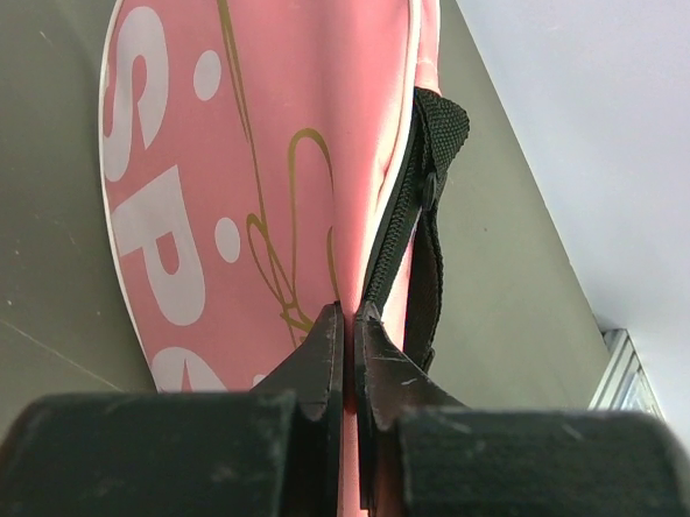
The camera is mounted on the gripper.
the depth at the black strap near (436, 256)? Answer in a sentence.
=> The camera sees the black strap near (436, 256) at a depth of 6.1 inches.
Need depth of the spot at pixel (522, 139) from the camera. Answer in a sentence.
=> The spot at pixel (522, 139) is at a depth of 26.5 inches.
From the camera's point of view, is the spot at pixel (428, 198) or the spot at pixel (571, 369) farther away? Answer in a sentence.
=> Of the spot at pixel (571, 369) and the spot at pixel (428, 198), the one sitting further away is the spot at pixel (571, 369).
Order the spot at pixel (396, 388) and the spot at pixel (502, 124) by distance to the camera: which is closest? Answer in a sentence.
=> In this photo, of the spot at pixel (396, 388) and the spot at pixel (502, 124), the one closer to the camera is the spot at pixel (396, 388).
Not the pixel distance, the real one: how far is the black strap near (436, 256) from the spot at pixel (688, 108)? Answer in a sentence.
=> The straight-line distance between the black strap near (436, 256) and the spot at pixel (688, 108) is 22.1 inches.
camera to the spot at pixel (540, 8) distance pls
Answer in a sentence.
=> The depth of the spot at pixel (540, 8) is 22.7 inches.
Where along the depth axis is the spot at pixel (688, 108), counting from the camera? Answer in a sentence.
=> From the viewpoint of this photo, the spot at pixel (688, 108) is 20.9 inches away.
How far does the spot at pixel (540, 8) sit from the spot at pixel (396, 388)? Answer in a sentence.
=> Taking depth into account, the spot at pixel (396, 388) and the spot at pixel (540, 8) are 25.6 inches apart.
